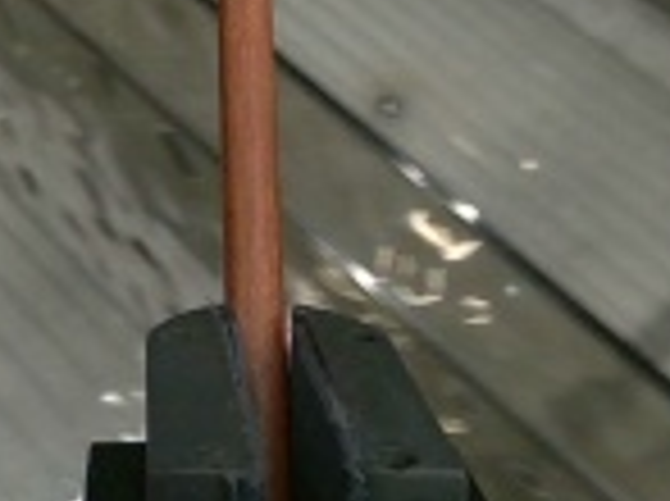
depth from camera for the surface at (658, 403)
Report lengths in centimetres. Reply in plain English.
It's about 16.3 centimetres away.
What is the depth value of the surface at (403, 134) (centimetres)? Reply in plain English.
Depth: 28.8 centimetres.
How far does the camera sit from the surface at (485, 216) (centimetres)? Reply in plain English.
27.7 centimetres, roughly.
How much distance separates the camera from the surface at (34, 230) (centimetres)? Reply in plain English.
Roughly 24.2 centimetres.
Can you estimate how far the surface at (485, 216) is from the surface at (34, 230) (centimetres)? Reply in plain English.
Looks like 12.0 centimetres.
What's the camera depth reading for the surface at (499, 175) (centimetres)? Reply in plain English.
Roughly 28.6 centimetres.
